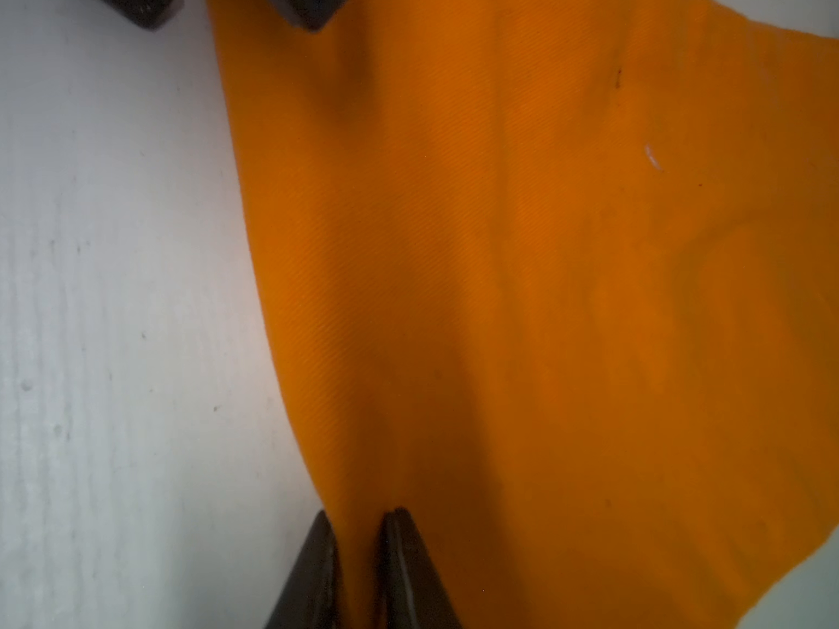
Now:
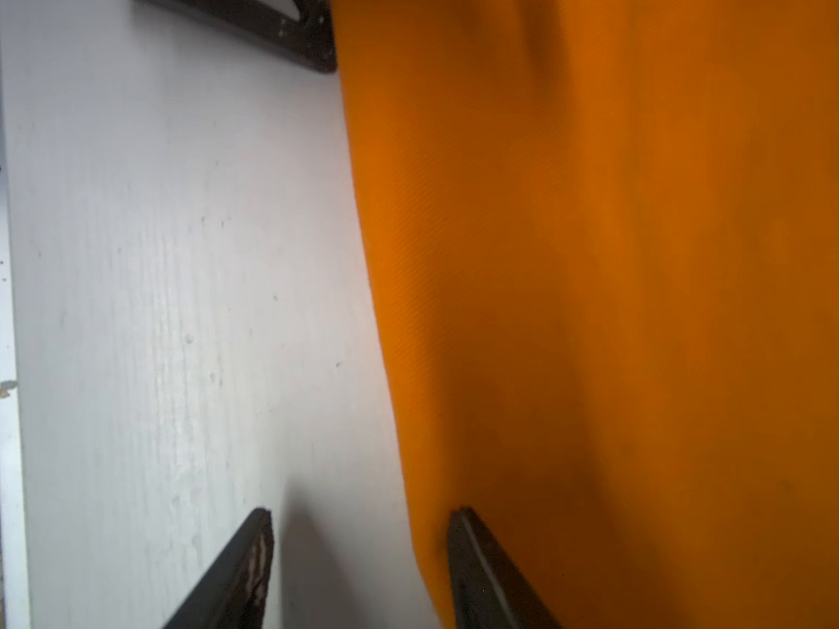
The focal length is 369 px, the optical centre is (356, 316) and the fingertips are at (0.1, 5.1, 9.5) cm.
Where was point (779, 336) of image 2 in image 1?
[603, 376]
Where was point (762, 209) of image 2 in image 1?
[593, 271]
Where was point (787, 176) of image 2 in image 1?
[611, 246]
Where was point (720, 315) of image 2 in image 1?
[562, 358]
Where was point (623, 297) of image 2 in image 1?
[487, 342]
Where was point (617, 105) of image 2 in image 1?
[488, 172]
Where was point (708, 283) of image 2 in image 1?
[553, 331]
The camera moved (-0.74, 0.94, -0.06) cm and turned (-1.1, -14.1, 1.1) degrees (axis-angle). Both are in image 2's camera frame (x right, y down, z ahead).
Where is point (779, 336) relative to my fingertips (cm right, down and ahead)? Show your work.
Same point in image 1: (603, 376)
Lens distortion: small, but non-square pixels can throw off triangulation
Depth ~ 10.7 cm
Right of the camera = (x - centre x) * depth / focal length = (779 - 356) * 10.7 / 369 = 12.3 cm
Down from the camera = (y - centre y) * depth / focal length = (336 - 316) * 10.7 / 369 = 0.6 cm
From the fingertips = (right, down, depth) - fingertips = (12.3, 0.6, 10.7) - (0.1, 5.1, 9.5) = (12.2, -4.5, 1.2) cm
Is that point where the fingertips would close? no
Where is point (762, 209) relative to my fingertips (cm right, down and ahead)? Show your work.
Same point in image 1: (593, 271)
Lens distortion: small, but non-square pixels can throw off triangulation
Depth ~ 11.1 cm
Right of the camera ~ 12.3 cm
Down from the camera ~ -3.0 cm
From the fingertips = (right, down, depth) - fingertips = (12.3, -3.0, 11.1) - (0.1, 5.1, 9.5) = (12.2, -8.1, 1.6) cm
Is that point where the fingertips would close? no
